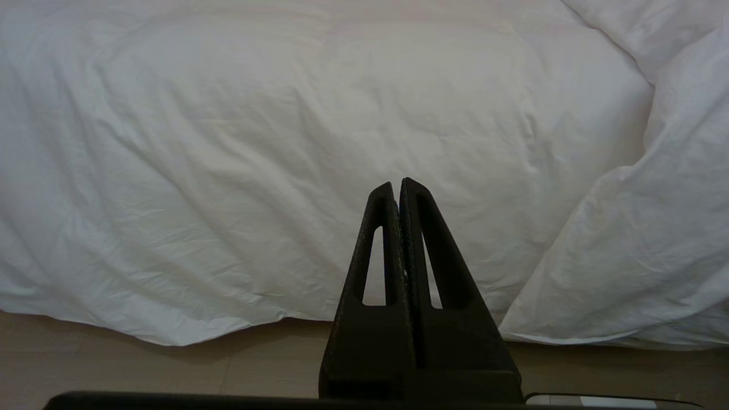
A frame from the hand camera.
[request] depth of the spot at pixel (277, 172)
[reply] I'd estimate 51.5 cm.
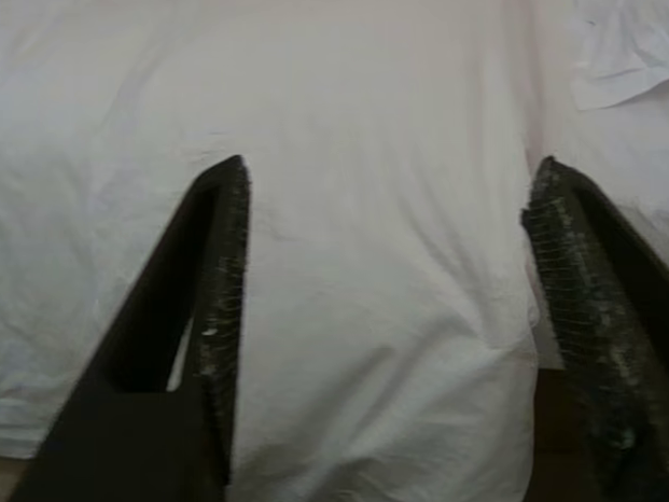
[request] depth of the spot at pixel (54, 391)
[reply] I'd estimate 74.9 cm.
